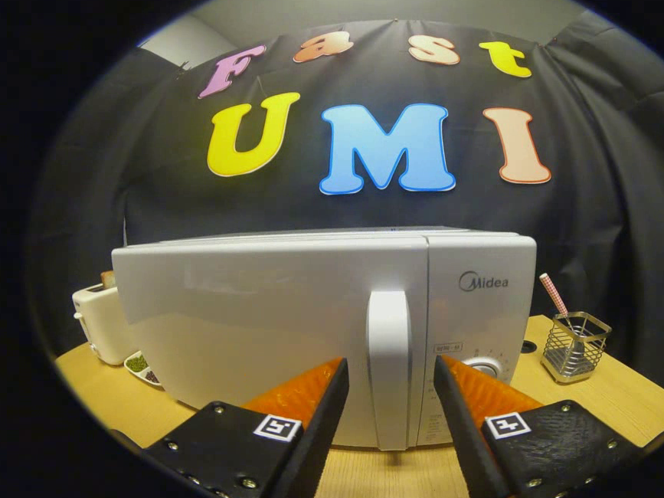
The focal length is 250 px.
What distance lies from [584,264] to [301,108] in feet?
3.25

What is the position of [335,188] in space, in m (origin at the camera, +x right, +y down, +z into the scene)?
(0.005, -0.175, 0.626)

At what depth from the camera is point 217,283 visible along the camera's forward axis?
0.523 feet

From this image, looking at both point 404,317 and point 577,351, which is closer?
point 404,317

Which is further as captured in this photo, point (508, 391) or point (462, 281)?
point (462, 281)

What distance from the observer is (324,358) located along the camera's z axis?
0.15 meters

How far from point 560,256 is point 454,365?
66.8cm

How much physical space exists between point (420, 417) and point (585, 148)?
2.917ft

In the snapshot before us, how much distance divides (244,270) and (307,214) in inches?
19.82

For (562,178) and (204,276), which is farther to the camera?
(562,178)

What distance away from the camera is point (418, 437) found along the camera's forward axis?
15.4 cm

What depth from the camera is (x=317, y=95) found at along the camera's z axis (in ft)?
2.07

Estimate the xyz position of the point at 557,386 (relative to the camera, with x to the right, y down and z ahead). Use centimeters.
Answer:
(30.8, 23.2, 19.4)

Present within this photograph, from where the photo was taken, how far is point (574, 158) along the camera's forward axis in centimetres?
42.9

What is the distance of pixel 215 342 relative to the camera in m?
0.17

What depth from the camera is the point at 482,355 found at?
0.13 metres

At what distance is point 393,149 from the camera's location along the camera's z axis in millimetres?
589
